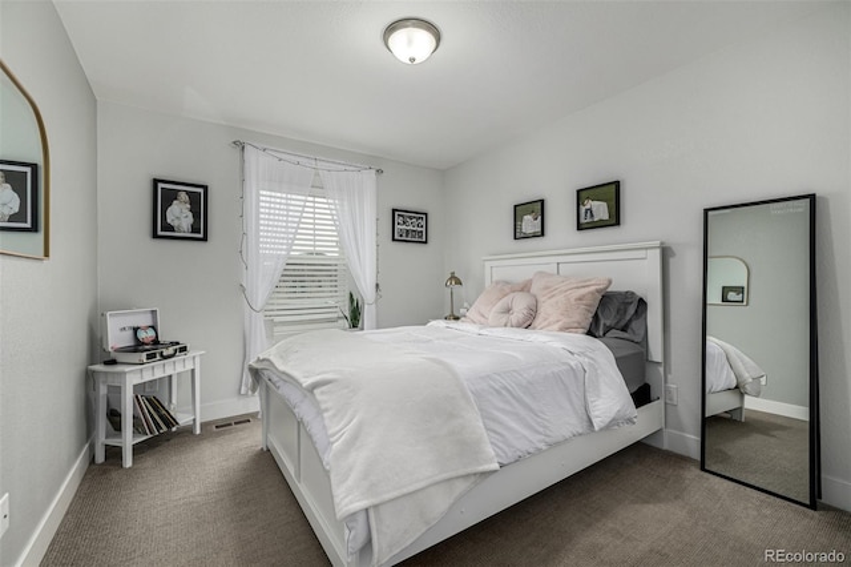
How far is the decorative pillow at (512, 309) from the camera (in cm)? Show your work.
Edge pixels: (490, 310), (536, 310)
True span ~ 35.1 cm
Apparent span = 536 - 490 = 46 px
Focal length ~ 380 px
Depth = focal length * true span / apparent span = 380 * 35.1 / 46 = 290.0 cm
